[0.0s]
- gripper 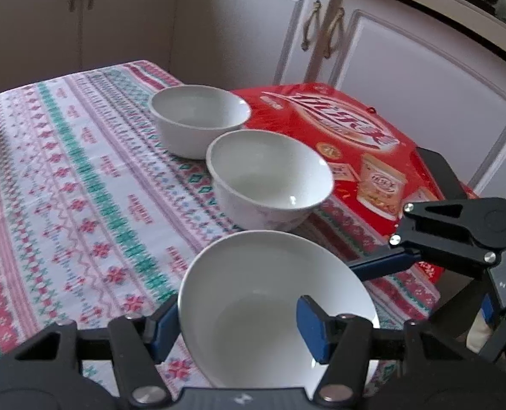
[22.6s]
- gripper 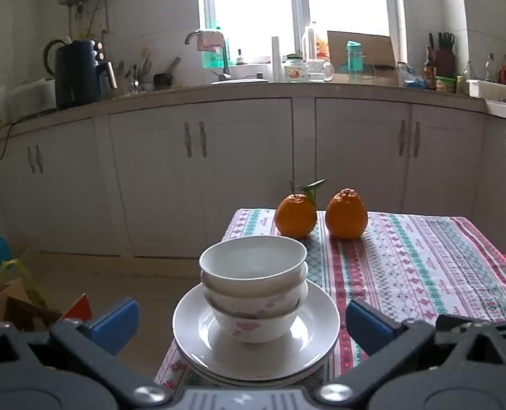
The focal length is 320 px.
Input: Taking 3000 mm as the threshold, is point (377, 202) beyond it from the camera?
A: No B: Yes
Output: A
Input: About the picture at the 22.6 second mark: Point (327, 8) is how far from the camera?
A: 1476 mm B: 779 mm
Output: A
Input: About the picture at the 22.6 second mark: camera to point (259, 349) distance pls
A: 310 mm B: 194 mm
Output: A
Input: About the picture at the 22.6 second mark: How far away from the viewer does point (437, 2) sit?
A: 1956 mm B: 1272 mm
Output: B
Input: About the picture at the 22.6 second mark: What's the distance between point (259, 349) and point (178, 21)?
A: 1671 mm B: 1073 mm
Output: A
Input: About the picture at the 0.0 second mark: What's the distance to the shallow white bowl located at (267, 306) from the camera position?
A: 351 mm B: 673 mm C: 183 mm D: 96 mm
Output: C
